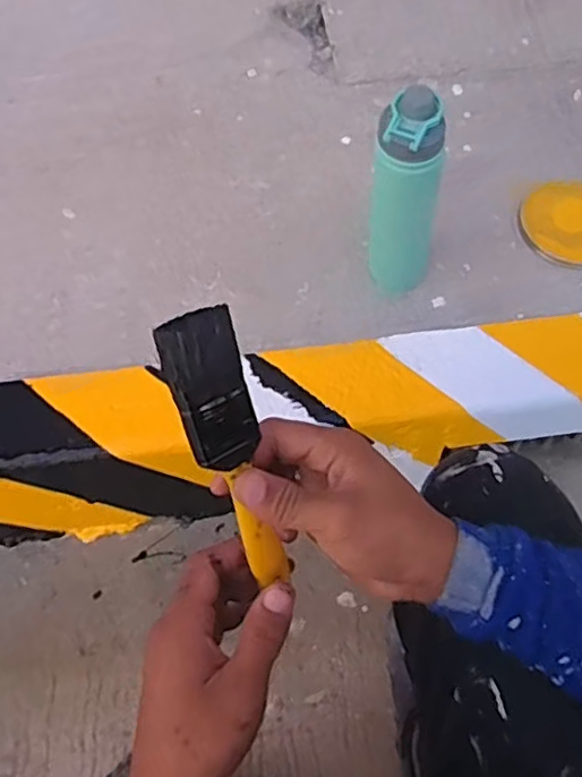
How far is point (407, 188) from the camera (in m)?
0.752
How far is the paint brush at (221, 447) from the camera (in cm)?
37.1
